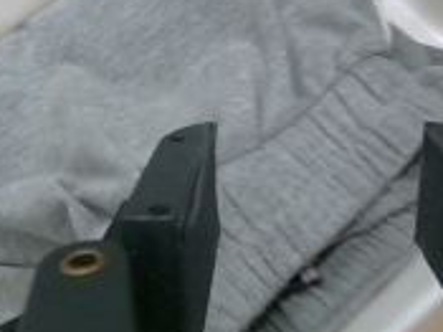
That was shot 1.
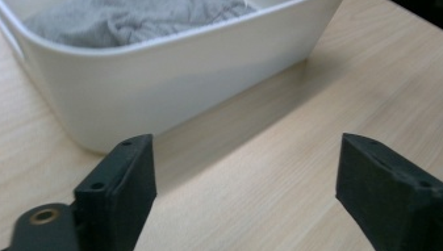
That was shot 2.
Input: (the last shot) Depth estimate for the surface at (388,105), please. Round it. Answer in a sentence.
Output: The estimated depth of the surface at (388,105) from the camera is 12 inches.
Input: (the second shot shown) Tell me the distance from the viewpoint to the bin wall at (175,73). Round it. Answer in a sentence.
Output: From where the picture was taken, the bin wall at (175,73) is about 6 inches away.
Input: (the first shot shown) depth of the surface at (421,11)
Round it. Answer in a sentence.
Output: Looking through the camera, the surface at (421,11) is about 11 inches away.
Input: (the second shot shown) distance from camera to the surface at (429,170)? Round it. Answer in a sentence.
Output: The estimated depth of the surface at (429,170) from the camera is 10 inches.
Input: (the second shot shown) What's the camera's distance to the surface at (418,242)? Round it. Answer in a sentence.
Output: The estimated depth of the surface at (418,242) from the camera is 3 inches.
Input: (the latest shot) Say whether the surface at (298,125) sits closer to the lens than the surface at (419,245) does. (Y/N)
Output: N
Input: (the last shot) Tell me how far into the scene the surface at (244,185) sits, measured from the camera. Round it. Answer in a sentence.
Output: Seen from the camera, the surface at (244,185) lies at a depth of 8 inches.
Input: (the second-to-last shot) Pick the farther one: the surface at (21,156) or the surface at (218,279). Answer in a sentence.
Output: When the surface at (21,156) and the surface at (218,279) are compared by camera distance, the farther is the surface at (21,156).
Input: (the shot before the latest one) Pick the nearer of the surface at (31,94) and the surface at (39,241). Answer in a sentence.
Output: Between the surface at (31,94) and the surface at (39,241), the one more in the foreground is the surface at (39,241).
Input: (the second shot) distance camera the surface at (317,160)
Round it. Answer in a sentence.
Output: Seen from the camera, the surface at (317,160) lies at a depth of 9 inches.
